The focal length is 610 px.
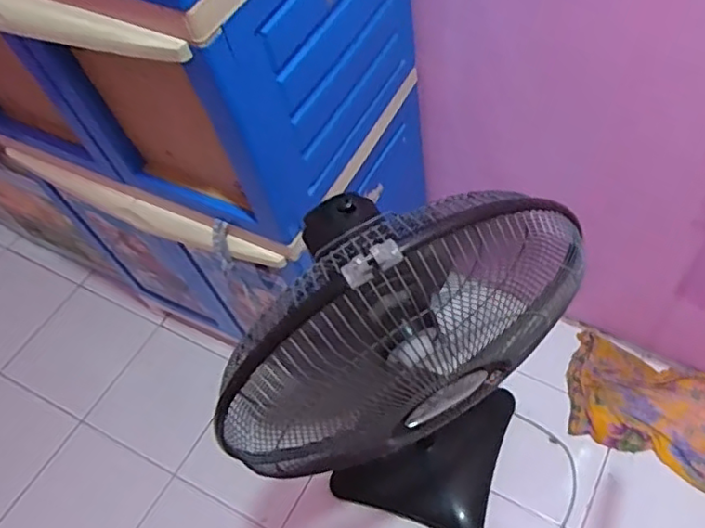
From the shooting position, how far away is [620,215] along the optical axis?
124.4cm

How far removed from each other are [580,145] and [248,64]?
2.432 ft

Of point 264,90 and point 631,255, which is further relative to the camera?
point 631,255

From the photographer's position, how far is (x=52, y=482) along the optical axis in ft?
5.222

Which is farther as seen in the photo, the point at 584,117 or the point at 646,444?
the point at 646,444

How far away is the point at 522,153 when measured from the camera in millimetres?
1282

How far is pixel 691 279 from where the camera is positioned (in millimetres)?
1200

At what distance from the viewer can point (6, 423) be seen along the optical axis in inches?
67.88

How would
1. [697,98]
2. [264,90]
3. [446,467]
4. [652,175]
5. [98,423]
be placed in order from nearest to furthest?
[264,90] < [697,98] < [652,175] < [446,467] < [98,423]

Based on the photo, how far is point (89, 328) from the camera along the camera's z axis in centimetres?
181.3

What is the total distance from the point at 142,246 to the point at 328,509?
0.732 meters

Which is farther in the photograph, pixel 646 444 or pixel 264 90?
pixel 646 444

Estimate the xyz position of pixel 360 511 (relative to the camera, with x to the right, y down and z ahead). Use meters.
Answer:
(0.024, 0.566, 1.405)

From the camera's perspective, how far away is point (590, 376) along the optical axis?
147.3cm

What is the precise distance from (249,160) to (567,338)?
102.2 centimetres

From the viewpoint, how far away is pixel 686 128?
99.8 centimetres

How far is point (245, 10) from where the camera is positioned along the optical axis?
2.274ft

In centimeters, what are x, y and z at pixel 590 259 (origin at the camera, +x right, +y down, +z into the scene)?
(55.8, -1.1, 138.2)

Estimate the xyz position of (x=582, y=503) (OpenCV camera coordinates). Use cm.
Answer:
(52.2, 54.1, 133.2)

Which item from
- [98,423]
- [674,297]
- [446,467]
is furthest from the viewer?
[98,423]

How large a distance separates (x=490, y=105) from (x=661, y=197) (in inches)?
15.12

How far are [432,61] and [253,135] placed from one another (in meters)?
0.515

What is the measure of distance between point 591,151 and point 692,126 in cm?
22.9
